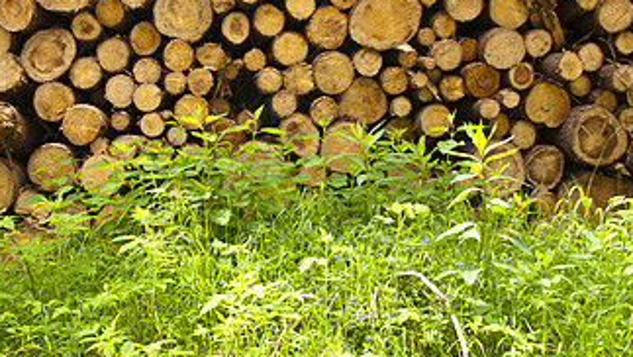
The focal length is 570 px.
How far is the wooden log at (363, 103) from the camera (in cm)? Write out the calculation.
Endpoints: (339, 102), (387, 102)
Real size ≈ 25.6 cm
Size in the image = 387 - 339 = 48 px
Distance from the camera = focal length * real size / size in the image = 570 * 25.6 / 48 = 304.0 cm
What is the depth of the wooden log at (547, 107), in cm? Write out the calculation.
Endpoints: (523, 104), (571, 104)
Real size ≈ 24.8 cm
Size in the image = 571 - 523 = 48 px
Distance from the camera = focal length * real size / size in the image = 570 * 24.8 / 48 = 294.5 cm
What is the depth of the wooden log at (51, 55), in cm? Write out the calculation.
Endpoints: (19, 55), (76, 55)
Real size ≈ 29.2 cm
Size in the image = 76 - 19 = 57 px
Distance from the camera = focal length * real size / size in the image = 570 * 29.2 / 57 = 292.0 cm
